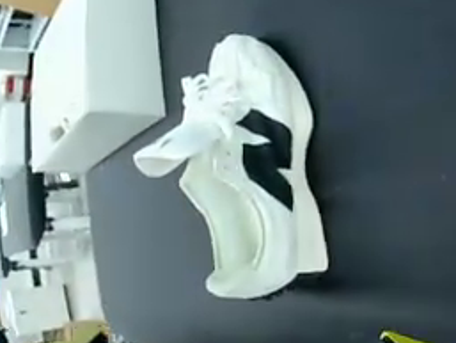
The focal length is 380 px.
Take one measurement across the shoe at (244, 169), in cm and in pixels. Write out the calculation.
True span: about 23.7 cm
Edge pixels: (193, 79), (303, 272)
Apparent span = sqrt((303 - 193)^2 + (272 - 79)^2) = 222 px
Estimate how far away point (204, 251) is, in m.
0.54
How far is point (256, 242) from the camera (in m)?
0.41
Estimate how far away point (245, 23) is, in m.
0.45
